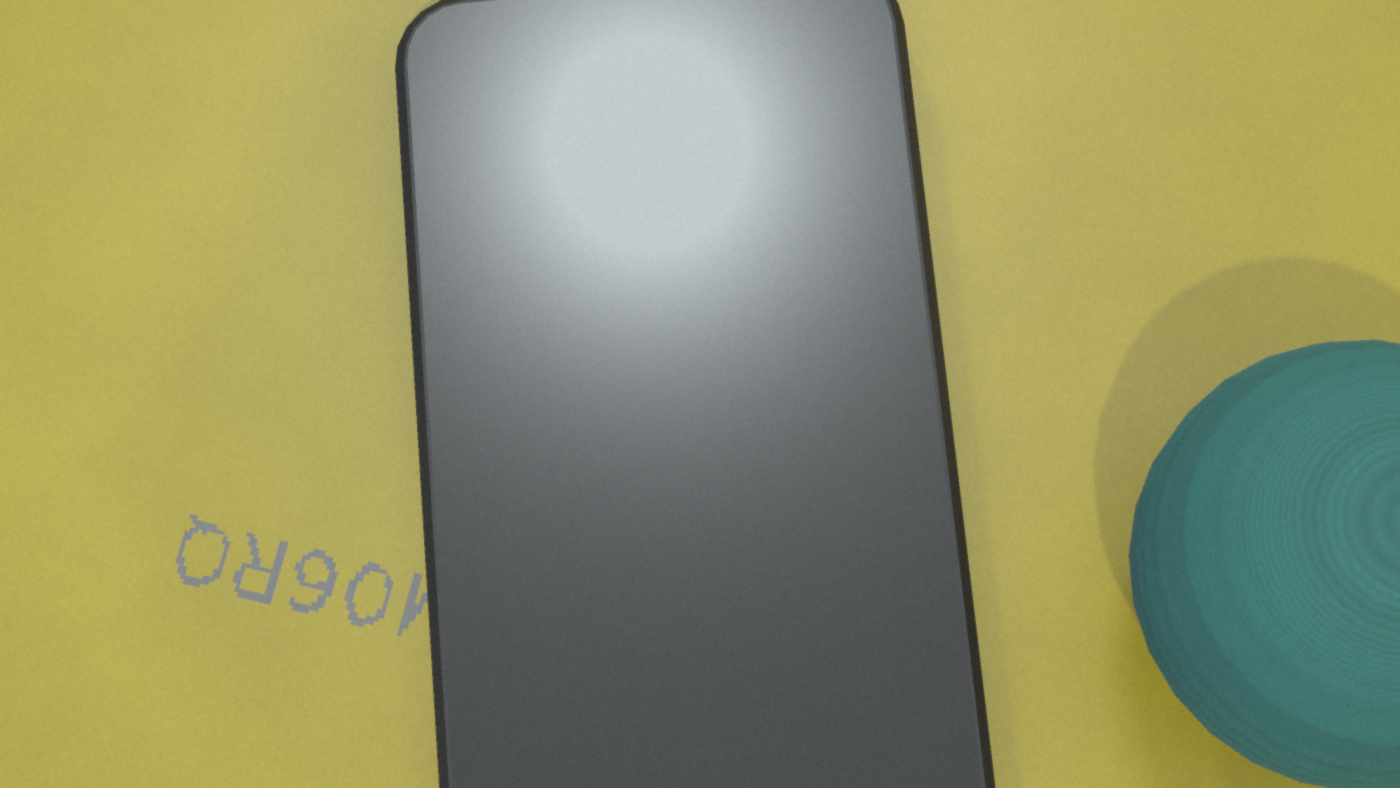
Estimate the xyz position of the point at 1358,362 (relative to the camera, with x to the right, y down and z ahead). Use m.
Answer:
(0.080, -0.004, 0.290)

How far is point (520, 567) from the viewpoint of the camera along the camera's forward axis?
323 millimetres

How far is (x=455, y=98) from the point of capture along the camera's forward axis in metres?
0.34

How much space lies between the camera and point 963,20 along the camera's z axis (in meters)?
0.35

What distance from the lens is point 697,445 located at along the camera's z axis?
0.33 meters

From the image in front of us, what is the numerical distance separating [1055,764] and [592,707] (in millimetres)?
63

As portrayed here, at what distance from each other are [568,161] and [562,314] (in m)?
0.02

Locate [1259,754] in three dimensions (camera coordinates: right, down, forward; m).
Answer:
(0.069, 0.044, 0.293)

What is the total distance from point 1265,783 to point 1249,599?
53mm

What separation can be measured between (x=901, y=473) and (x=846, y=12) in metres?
0.07

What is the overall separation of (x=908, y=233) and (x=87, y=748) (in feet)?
0.44

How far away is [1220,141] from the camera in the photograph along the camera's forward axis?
0.35 m

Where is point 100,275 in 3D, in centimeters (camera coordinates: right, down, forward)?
(-8.6, -1.7, 34.3)

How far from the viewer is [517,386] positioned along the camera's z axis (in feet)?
1.08

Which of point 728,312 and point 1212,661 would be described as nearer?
point 1212,661

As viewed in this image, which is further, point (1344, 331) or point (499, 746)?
point (1344, 331)

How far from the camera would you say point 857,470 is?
0.33 m

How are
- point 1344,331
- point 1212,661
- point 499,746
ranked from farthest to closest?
point 1344,331 → point 499,746 → point 1212,661

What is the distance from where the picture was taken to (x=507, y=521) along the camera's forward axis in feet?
1.07

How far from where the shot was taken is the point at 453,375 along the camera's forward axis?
33.0 centimetres

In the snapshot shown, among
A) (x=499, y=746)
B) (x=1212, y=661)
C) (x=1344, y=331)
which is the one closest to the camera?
(x=1212, y=661)

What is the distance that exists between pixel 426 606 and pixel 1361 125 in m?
0.15
